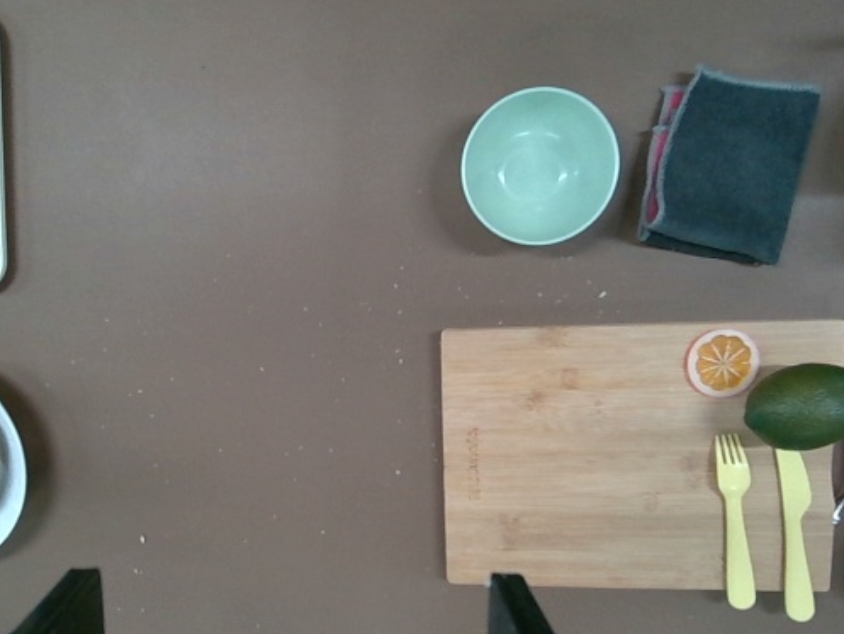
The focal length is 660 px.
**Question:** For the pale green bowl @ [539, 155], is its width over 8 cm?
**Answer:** Yes.

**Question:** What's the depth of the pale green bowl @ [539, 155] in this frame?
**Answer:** 0.543 m.

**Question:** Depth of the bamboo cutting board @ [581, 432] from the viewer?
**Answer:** 0.573 m.

